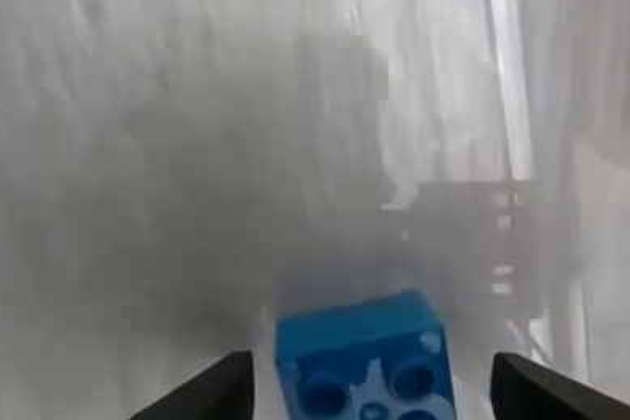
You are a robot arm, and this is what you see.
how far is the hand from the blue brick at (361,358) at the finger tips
about 13mm
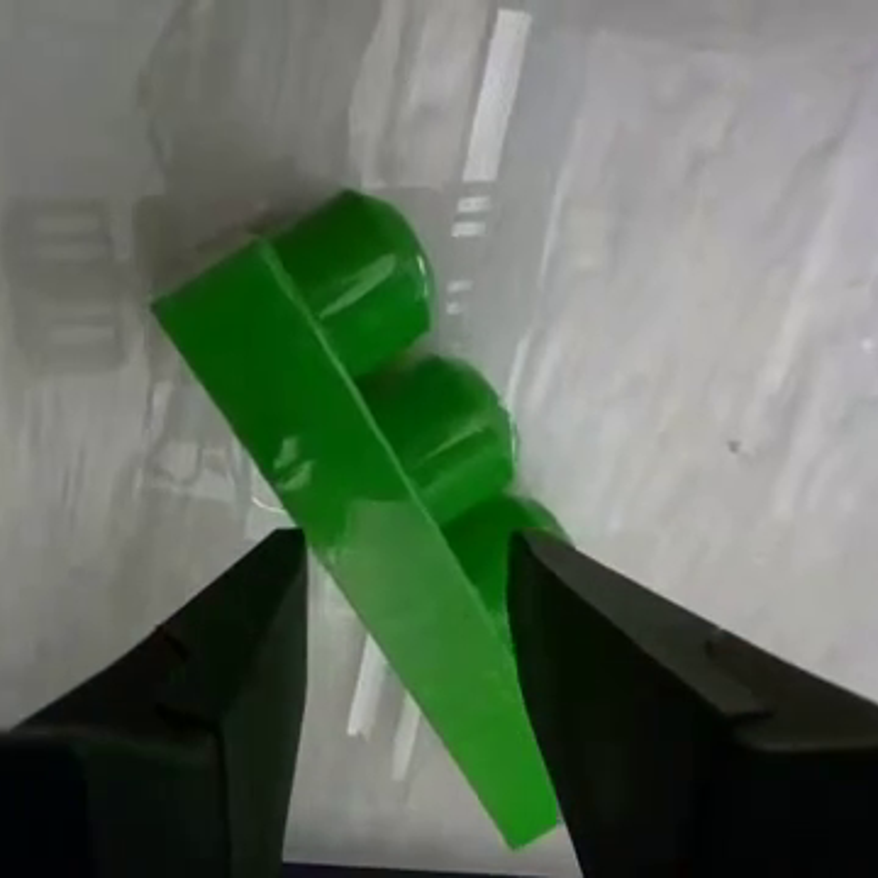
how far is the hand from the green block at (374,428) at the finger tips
about 24mm
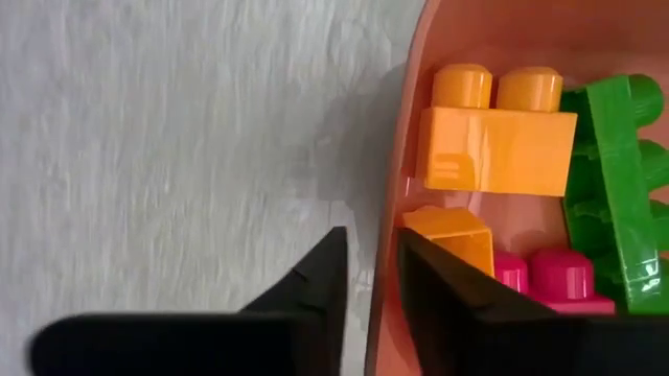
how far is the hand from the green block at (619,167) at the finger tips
about 132mm
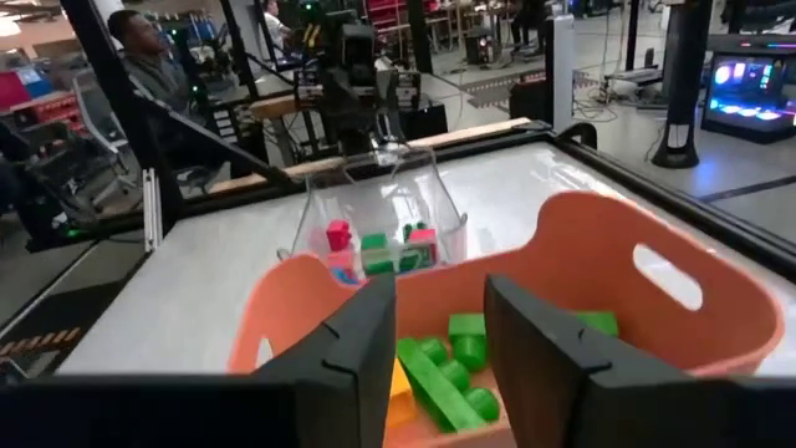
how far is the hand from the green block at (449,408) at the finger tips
about 199mm
